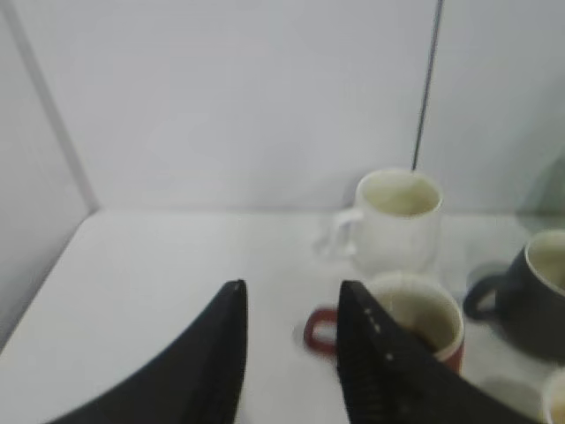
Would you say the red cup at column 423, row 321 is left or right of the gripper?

right

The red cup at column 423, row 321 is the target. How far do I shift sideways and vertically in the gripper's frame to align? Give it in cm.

right 10.9 cm, down 14.3 cm

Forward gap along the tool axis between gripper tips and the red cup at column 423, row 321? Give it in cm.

~19.4 cm

